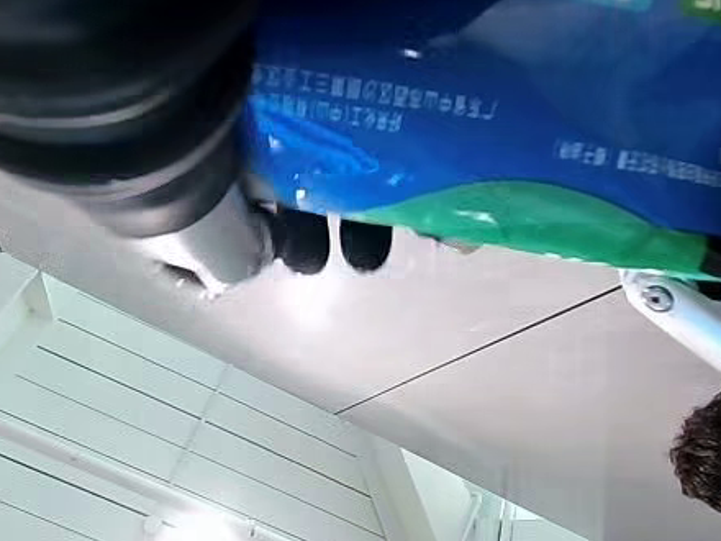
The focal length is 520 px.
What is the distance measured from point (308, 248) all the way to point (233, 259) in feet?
0.111

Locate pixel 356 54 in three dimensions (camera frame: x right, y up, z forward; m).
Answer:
(-0.001, 0.033, 0.080)

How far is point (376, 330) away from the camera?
2.619ft

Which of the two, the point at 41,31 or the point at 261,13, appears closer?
the point at 41,31

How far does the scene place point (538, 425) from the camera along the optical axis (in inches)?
33.79

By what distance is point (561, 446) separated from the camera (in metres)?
0.883

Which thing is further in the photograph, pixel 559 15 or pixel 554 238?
pixel 554 238

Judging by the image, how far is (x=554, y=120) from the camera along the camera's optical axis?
0.259 feet

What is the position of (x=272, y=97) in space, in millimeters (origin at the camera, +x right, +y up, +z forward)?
(-15, 30, 90)

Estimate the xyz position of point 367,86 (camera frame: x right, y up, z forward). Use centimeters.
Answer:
(0.1, 2.8, 7.8)

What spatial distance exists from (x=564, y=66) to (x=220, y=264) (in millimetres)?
73

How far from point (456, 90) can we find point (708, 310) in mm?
80

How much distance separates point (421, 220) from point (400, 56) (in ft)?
0.104

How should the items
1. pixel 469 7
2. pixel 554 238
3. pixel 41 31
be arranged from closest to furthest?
pixel 41 31 < pixel 469 7 < pixel 554 238

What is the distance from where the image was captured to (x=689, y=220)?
83 millimetres

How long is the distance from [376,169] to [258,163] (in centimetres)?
2.7

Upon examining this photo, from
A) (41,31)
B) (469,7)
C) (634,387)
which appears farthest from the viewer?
(634,387)

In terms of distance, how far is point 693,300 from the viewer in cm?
11.4

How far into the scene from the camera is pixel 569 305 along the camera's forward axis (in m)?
0.610

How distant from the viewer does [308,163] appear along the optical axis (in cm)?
9.4

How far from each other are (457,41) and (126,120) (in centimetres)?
4.6

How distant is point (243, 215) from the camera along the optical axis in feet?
0.339

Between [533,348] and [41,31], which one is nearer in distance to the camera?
[41,31]
